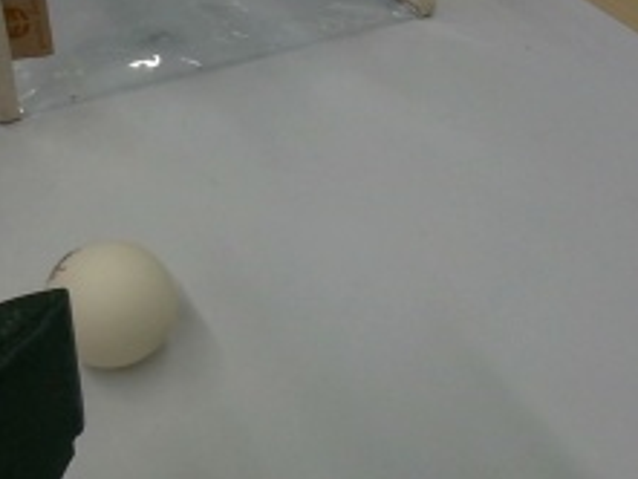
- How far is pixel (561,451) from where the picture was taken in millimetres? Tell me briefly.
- It's about 198 millimeters away.
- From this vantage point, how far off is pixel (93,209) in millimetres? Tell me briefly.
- About 250 millimeters.
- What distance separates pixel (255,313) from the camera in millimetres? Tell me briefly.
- About 223 millimeters from the camera.
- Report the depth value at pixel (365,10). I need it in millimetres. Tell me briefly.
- Its depth is about 381 millimeters.
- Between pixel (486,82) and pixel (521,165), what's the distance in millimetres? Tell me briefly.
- 69 millimeters
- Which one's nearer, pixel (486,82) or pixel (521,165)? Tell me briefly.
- Pixel (521,165) is nearer.
